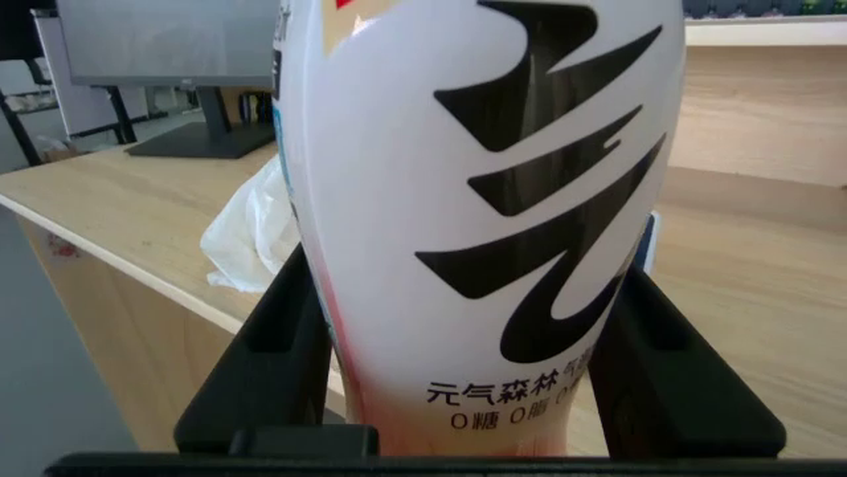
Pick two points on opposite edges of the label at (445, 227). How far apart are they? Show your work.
Actual span ≈ 5.9 cm
Opposite edges: (299, 227), (645, 227)
Apparent span = 645 − 299 = 346 px
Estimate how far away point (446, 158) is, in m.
0.058
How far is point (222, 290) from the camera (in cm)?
37.6
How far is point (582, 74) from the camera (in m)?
0.056
